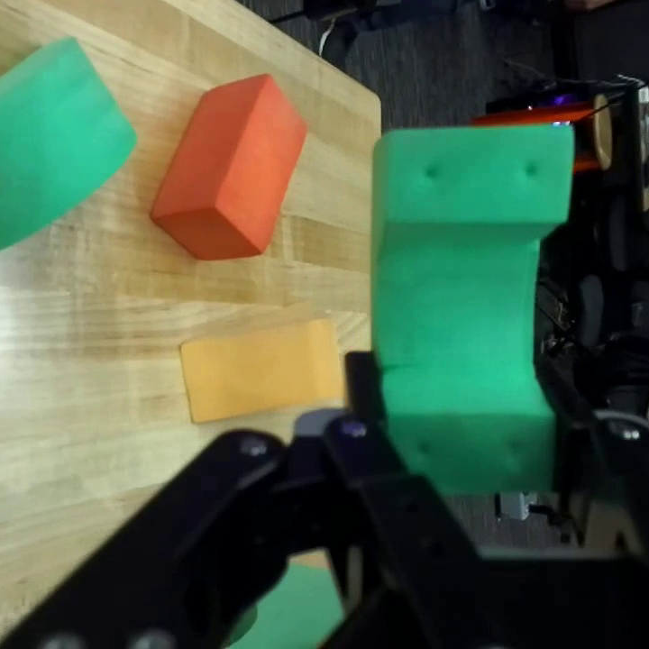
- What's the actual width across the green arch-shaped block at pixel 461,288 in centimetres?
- approx. 3.8 cm
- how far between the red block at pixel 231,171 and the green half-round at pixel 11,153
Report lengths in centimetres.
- approx. 9.1 cm
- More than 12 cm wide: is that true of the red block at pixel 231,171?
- no
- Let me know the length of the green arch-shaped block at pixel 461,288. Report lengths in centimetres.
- approx. 7.9 cm
